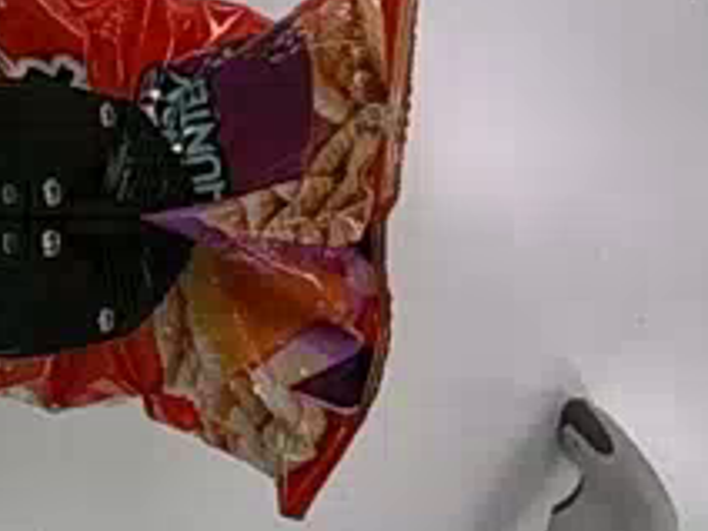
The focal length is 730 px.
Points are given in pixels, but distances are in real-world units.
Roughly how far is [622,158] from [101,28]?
341mm

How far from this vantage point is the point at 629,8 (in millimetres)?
441

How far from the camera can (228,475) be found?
32.1cm

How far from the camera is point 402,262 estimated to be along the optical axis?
361mm

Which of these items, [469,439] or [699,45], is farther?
[699,45]

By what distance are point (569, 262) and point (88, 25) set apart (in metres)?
0.31

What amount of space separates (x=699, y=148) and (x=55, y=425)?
0.46 meters

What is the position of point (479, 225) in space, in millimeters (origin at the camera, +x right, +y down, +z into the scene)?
(69, -22, 389)

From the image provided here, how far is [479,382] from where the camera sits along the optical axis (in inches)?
16.04

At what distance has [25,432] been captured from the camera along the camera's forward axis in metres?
0.27

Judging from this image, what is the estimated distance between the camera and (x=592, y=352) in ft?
1.55

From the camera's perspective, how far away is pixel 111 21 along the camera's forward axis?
0.793ft

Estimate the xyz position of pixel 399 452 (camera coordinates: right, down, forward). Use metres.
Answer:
(0.024, 0.096, 0.379)

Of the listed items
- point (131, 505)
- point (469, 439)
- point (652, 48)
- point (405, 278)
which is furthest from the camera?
point (652, 48)

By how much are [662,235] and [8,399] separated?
0.42 metres

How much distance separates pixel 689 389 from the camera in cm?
56.2

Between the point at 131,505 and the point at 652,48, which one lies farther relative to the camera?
the point at 652,48
